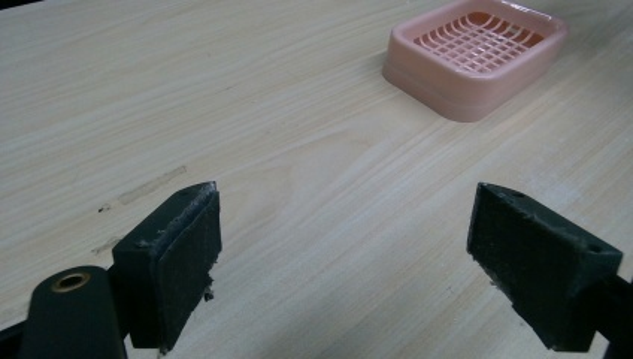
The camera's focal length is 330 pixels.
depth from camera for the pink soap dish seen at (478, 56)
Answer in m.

Estimated at 0.244 m.

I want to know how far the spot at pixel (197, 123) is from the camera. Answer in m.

The depth is 0.219 m.

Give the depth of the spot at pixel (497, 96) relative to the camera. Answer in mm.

That's 215 mm.

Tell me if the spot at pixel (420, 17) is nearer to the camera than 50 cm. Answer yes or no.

Yes

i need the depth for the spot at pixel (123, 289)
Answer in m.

About 0.065 m from the camera.

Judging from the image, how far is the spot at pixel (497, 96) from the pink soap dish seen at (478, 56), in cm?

Approximately 4.7 cm.

